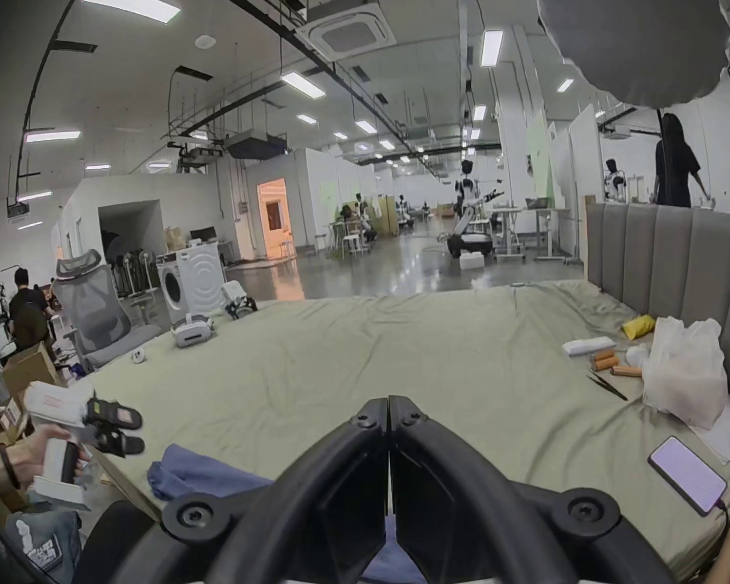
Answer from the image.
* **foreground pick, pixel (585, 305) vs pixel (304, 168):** Pixel (585, 305).
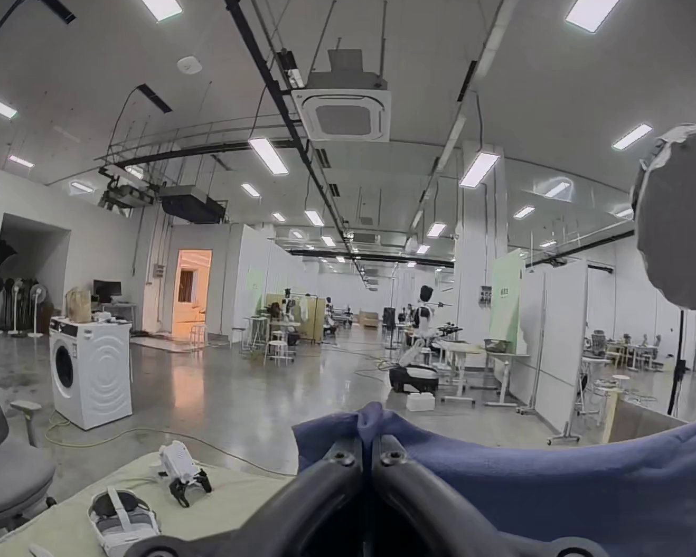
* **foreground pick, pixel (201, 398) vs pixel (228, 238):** Pixel (201, 398).
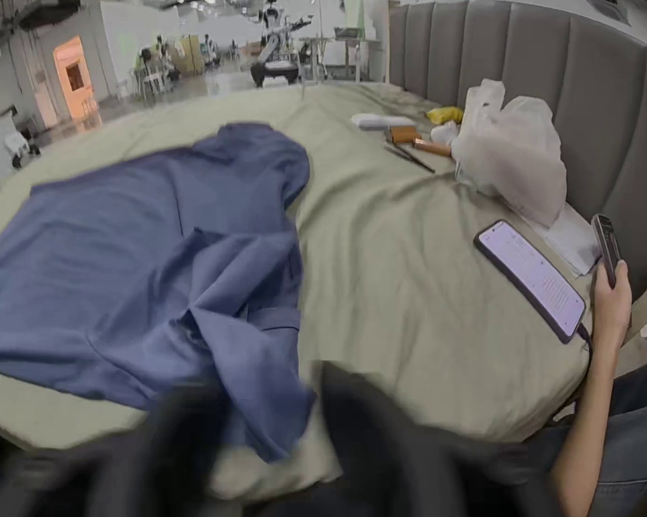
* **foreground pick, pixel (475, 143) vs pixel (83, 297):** Pixel (83, 297).
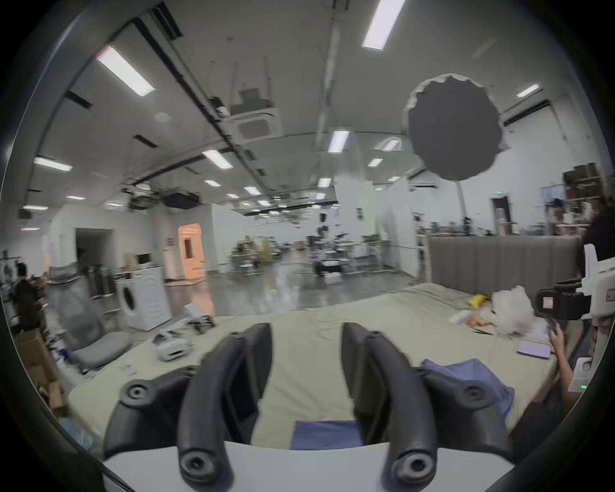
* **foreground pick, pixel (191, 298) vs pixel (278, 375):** Pixel (278, 375).
